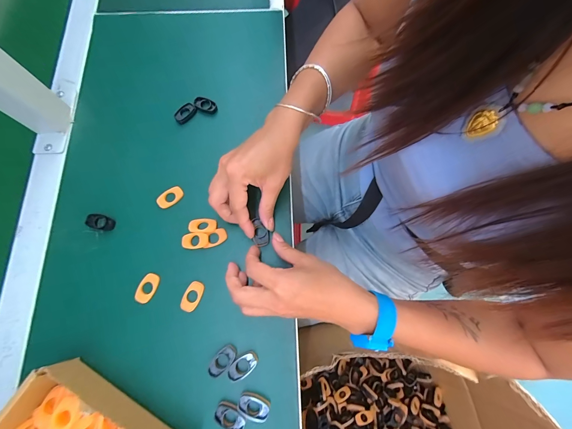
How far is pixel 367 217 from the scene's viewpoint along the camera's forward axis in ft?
1.328

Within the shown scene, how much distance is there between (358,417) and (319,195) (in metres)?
0.417

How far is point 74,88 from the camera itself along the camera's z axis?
383 millimetres

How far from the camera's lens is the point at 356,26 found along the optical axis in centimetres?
32.9

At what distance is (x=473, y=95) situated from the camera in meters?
0.182

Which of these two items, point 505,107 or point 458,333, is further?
point 458,333

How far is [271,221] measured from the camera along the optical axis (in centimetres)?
31.8

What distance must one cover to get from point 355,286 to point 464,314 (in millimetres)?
120

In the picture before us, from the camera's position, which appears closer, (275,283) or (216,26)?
(275,283)

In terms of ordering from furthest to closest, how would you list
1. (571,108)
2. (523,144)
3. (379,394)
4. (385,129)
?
(379,394) → (385,129) → (523,144) → (571,108)

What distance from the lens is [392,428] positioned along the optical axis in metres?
0.498

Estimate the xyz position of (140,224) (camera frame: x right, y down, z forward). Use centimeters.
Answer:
(-19.4, 1.3, 35.8)

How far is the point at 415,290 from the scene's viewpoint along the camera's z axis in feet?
1.521

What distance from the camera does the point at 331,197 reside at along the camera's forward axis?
50.0cm

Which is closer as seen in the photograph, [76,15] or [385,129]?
[385,129]

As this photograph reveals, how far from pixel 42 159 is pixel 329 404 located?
2.029ft

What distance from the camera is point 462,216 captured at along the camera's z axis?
21.1cm

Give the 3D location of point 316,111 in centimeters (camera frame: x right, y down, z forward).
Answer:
(3.7, -12.5, 32.7)

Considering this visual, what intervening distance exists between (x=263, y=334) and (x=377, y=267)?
23.4 centimetres

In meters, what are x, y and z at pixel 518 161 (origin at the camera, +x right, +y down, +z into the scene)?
(0.159, -0.036, 0.183)

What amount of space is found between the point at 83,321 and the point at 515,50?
431mm

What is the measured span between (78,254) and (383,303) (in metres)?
0.347

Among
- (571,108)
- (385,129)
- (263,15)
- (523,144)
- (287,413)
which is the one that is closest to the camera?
(571,108)
